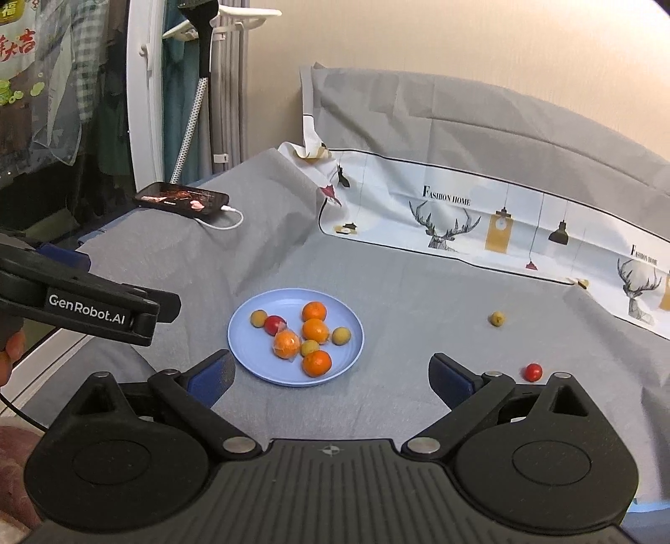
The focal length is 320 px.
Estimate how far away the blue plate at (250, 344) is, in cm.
47.2
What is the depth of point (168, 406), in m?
0.070
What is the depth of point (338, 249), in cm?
70.8
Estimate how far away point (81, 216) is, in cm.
149.0
